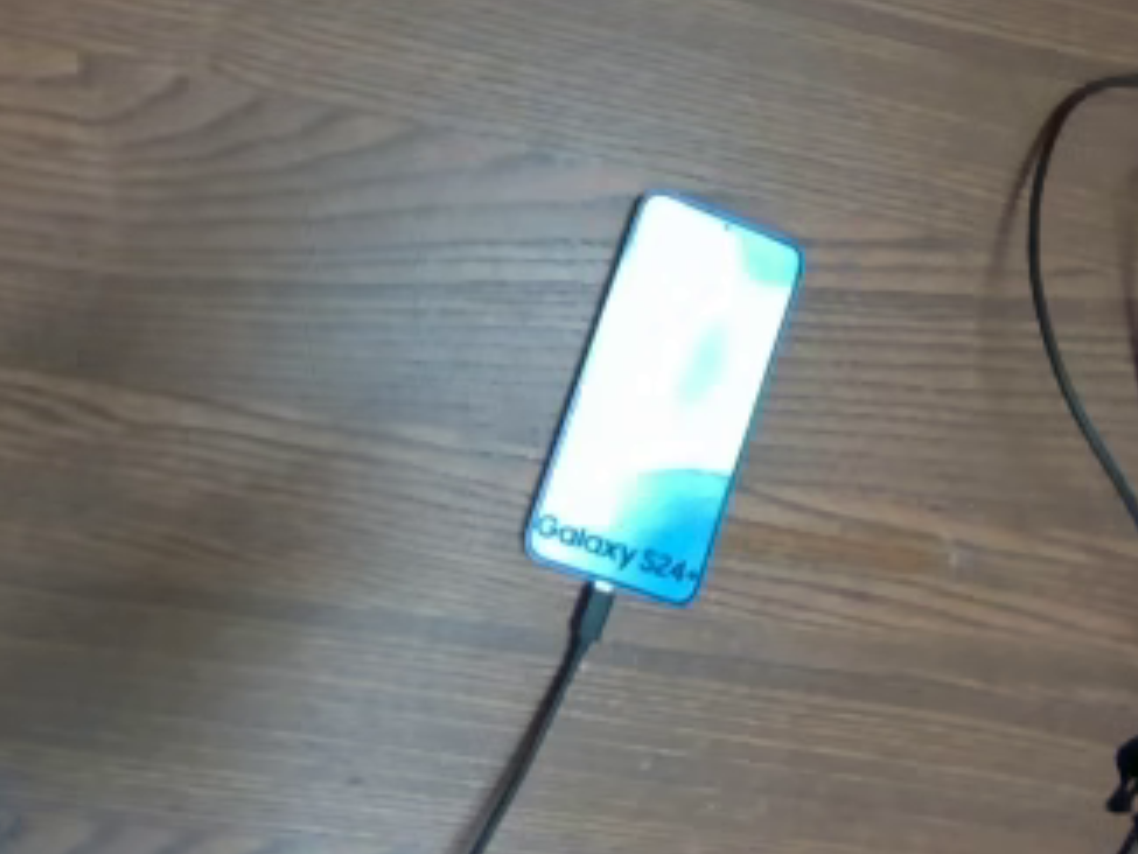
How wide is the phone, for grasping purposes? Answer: 3.0in
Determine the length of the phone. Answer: 6.1in
